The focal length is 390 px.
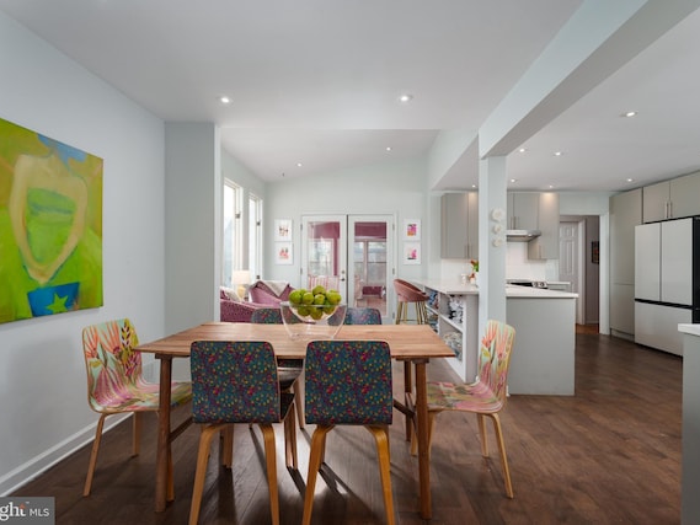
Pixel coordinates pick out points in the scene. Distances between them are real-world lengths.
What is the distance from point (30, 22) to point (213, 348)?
1962 mm

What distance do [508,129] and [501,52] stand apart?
664mm

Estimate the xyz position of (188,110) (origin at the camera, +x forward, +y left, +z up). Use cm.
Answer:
(317, 128, 122)

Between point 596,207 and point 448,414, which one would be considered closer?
point 448,414

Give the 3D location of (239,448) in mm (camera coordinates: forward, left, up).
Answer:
(2480, 691, -1166)

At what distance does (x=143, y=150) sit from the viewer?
317cm

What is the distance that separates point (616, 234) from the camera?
5.95 meters

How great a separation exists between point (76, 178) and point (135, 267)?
85cm

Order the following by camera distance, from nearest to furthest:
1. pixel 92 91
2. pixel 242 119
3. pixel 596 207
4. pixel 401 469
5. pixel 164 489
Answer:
pixel 164 489 < pixel 401 469 < pixel 92 91 < pixel 242 119 < pixel 596 207

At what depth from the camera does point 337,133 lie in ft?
16.7

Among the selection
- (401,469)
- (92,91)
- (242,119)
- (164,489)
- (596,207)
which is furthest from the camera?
(596,207)

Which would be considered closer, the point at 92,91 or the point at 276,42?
the point at 276,42

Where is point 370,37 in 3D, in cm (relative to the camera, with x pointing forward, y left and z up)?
(210, -12, 121)

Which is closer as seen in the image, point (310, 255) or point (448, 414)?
point (448, 414)

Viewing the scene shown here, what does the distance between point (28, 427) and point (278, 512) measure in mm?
1491

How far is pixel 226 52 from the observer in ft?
7.49

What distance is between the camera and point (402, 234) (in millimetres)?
6866

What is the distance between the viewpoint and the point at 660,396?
3.35 meters

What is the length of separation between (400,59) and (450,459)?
7.86 feet

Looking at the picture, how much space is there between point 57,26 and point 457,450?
128 inches

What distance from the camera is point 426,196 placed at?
6.89 metres

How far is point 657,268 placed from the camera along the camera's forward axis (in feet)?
16.4

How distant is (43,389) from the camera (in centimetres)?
224
